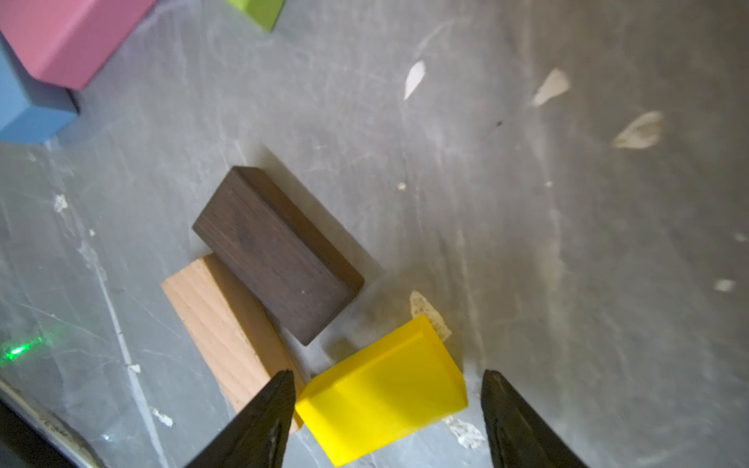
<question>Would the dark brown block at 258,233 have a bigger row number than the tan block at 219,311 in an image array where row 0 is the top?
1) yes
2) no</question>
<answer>2</answer>
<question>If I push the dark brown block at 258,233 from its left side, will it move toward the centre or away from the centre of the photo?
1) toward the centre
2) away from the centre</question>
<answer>1</answer>
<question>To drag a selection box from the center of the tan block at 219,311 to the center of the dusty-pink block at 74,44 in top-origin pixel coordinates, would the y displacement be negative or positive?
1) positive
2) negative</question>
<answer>2</answer>
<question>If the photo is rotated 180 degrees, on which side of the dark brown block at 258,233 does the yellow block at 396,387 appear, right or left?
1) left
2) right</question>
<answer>1</answer>
